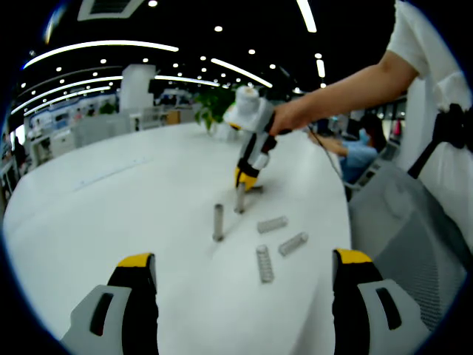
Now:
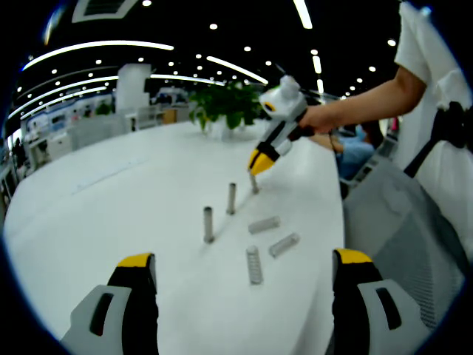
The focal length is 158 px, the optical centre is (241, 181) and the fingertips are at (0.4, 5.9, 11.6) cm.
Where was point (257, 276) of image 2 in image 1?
[268, 274]
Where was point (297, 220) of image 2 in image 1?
[304, 220]
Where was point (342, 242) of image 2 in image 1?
[349, 241]
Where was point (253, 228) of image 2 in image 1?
[261, 227]
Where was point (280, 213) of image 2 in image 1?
[288, 213]
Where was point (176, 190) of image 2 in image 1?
[182, 188]
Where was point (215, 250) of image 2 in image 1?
[224, 248]
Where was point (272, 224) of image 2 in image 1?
[280, 223]
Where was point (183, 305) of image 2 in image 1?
[190, 304]
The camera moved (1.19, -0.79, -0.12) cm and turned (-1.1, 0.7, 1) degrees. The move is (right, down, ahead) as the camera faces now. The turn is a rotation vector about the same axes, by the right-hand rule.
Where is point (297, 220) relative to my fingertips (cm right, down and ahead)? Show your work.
Match in image 1: (304, 220)
Lens distortion: small
With the camera's turn undone = (304, 220) rotated by (1.1, -0.7, -1) degrees = (302, 216)
Parallax in x = 302 − 297 = 5 px, too small to triangulate
Depth ≈ 27.2 cm
Right of the camera ≈ 10.4 cm
Down from the camera ≈ 7.3 cm
Offset = (right, down, depth) − fingertips = (10.4, 7.3, 27.2) − (0.4, 5.9, 11.6) = (10.0, 1.4, 15.6) cm
Between the fingers? no
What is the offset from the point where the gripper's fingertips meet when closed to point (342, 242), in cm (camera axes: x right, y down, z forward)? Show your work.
Match in image 1: (349, 241)
Lens distortion: too large to triangulate
Depth ≈ 22.2 cm
Right of the camera ≈ 17.9 cm
Down from the camera ≈ 10.8 cm
Offset = (right, down, depth) − fingertips = (17.9, 10.8, 22.2) − (0.4, 5.9, 11.6) = (17.5, 4.9, 10.6) cm
Between the fingers? no
